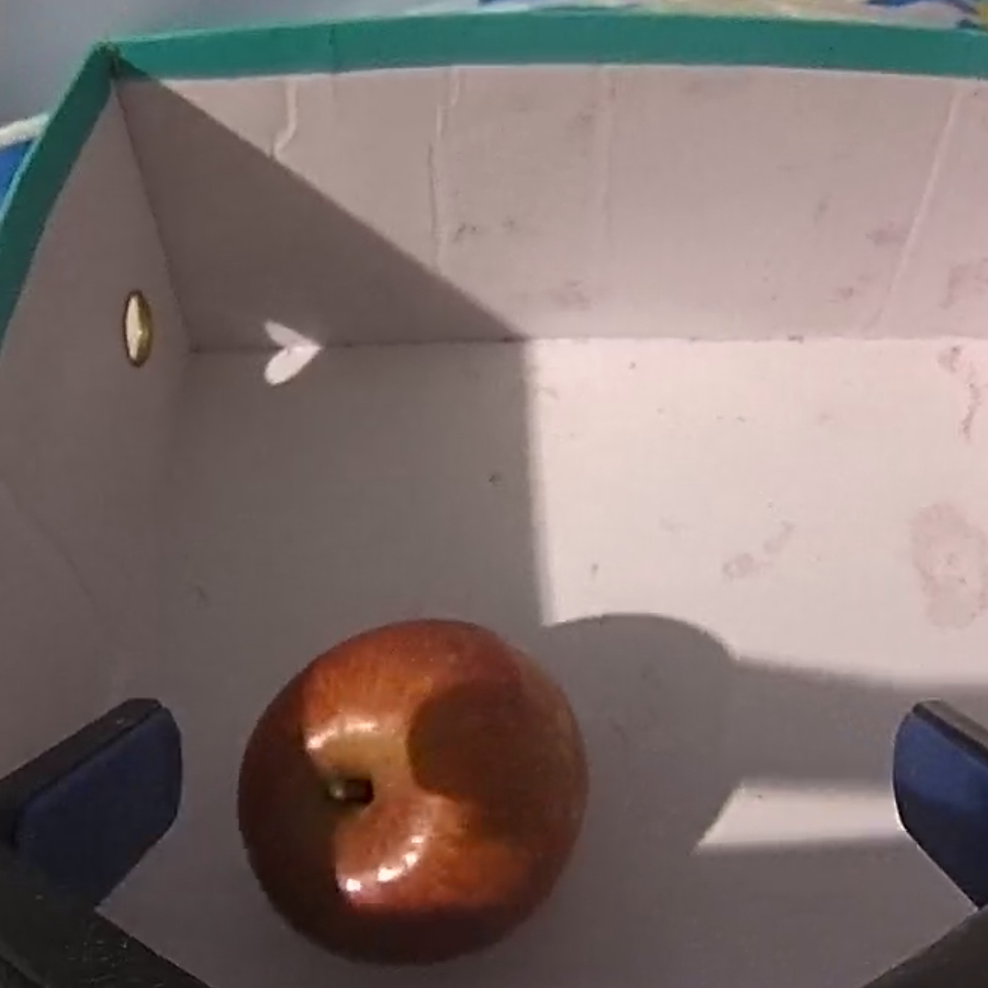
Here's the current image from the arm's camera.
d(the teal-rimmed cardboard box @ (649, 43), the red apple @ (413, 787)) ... 0.167 metres.
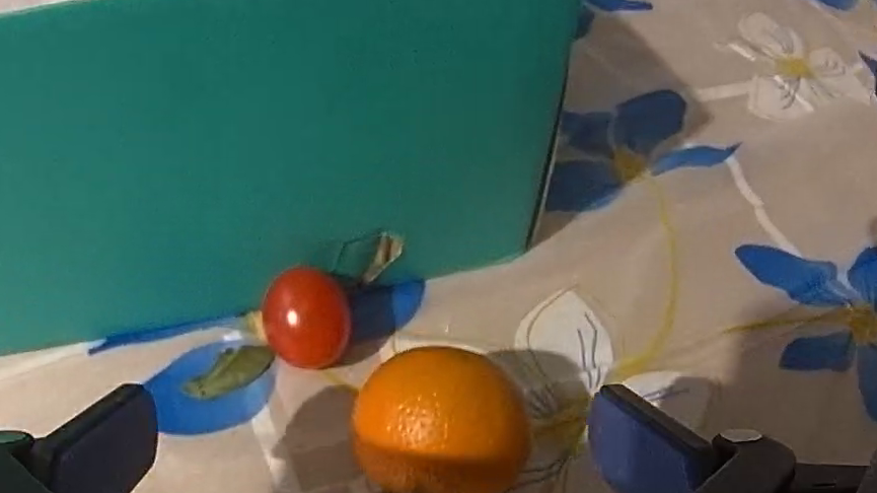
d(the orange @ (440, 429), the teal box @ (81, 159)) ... 0.101 metres.
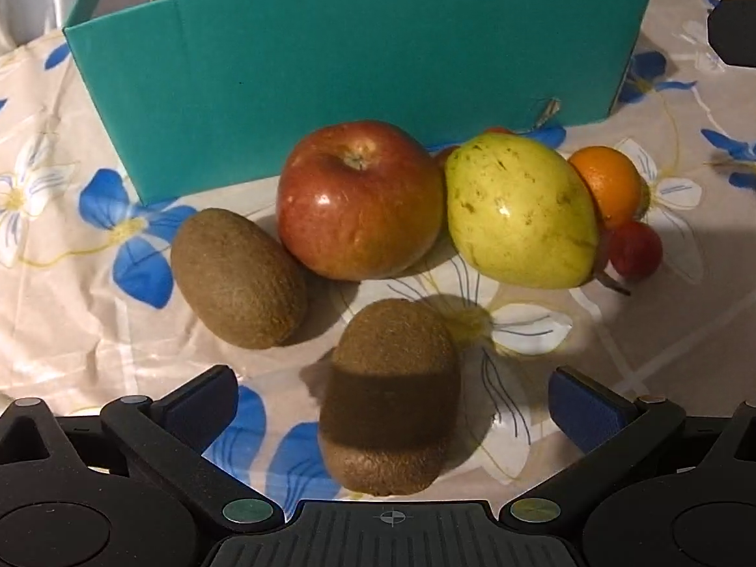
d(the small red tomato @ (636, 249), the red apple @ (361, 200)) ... 0.127 metres.
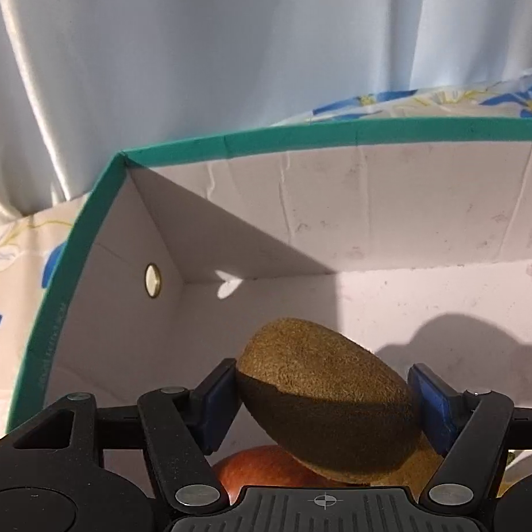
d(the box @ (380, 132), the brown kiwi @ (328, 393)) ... 0.121 metres.
